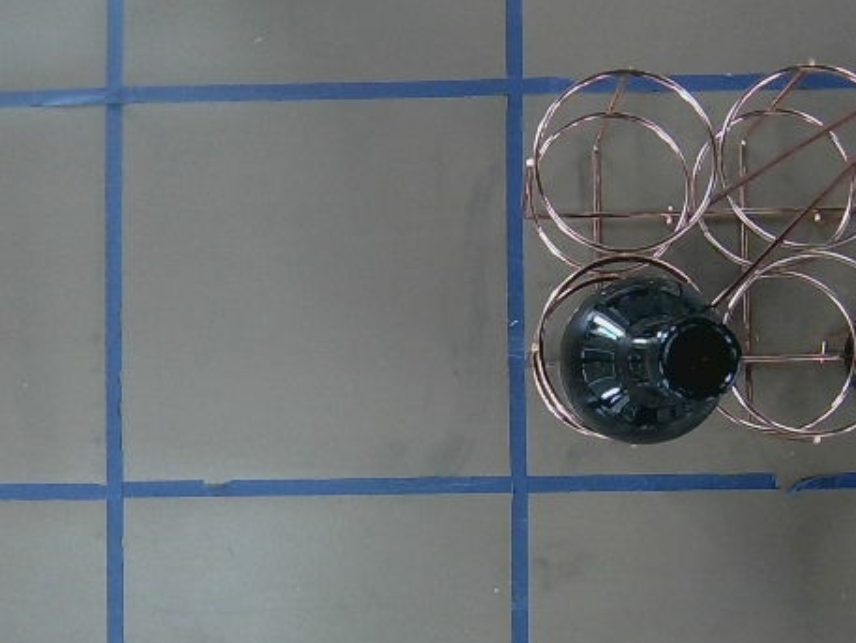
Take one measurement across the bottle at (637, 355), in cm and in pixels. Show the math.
True size ≈ 7.1 cm
Endpoints: (584, 301), (703, 421)
Size in the image = √((703 - 584)² + (421 - 301)²) = 169 px
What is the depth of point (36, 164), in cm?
52.4
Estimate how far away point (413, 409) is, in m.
0.52
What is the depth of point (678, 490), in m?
0.52
